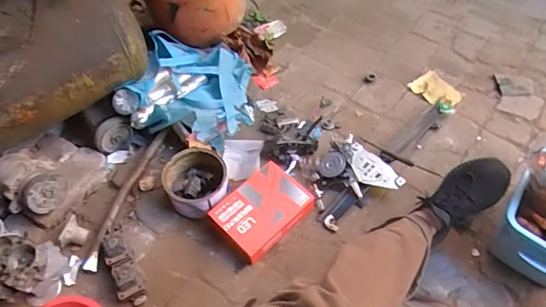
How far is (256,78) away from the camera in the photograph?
4.188 ft

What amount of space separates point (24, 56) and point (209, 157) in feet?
1.490

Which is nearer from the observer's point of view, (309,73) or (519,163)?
(519,163)

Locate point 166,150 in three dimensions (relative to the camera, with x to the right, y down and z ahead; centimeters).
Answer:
(-29.3, -0.8, 114.3)

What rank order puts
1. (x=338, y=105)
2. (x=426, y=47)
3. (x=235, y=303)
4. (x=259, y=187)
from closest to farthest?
1. (x=235, y=303)
2. (x=259, y=187)
3. (x=338, y=105)
4. (x=426, y=47)

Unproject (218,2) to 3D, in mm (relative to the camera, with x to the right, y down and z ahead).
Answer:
(-157, -434, 1199)

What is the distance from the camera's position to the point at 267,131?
1.147 meters

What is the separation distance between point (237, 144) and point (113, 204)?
354 millimetres

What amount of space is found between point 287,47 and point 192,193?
62.7 cm

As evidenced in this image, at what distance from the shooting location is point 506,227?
34.27 inches

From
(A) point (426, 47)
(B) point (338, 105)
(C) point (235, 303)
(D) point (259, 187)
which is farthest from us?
(A) point (426, 47)

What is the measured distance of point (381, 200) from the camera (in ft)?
3.364

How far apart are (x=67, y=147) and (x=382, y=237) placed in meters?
0.841

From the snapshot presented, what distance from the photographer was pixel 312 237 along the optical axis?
98.8cm

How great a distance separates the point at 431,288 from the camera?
87.0 cm

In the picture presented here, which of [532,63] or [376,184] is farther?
[532,63]

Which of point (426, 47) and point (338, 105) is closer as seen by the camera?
point (338, 105)

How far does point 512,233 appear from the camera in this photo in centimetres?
85.4

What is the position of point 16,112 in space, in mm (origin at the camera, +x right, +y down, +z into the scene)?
(-537, -86, 872)

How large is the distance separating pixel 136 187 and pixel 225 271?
32.5 centimetres

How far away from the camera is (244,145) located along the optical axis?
113.5 cm

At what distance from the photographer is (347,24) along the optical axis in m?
1.452

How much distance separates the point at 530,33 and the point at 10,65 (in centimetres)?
149.0
